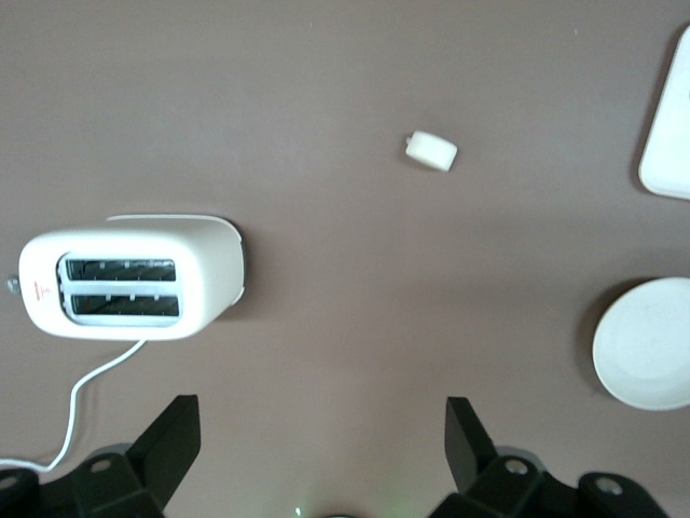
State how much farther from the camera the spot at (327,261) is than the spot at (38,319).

approximately 12.7 centimeters

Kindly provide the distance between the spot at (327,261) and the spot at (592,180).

approximately 38.7 centimeters

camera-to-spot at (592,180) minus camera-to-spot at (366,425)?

approximately -9.3 centimeters

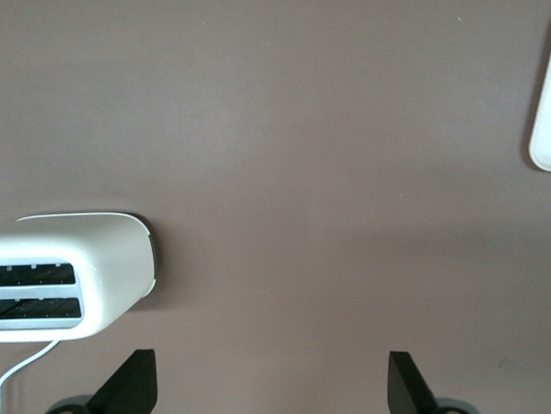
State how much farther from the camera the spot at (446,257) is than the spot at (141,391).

approximately 43.4 centimeters

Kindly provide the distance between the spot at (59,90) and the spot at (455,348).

approximately 70.5 centimeters

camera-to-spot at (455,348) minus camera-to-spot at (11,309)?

approximately 8.2 centimeters

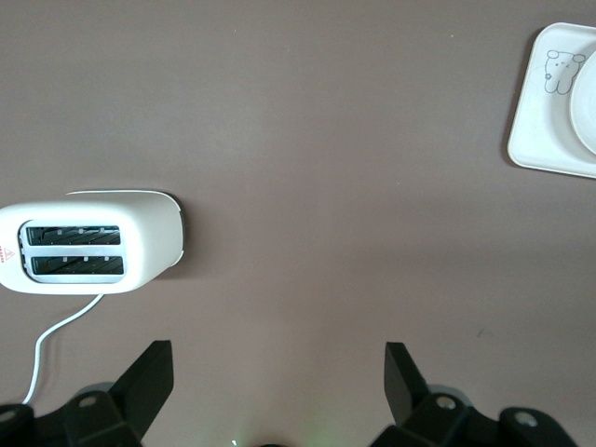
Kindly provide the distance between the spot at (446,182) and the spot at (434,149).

approximately 5.9 centimeters

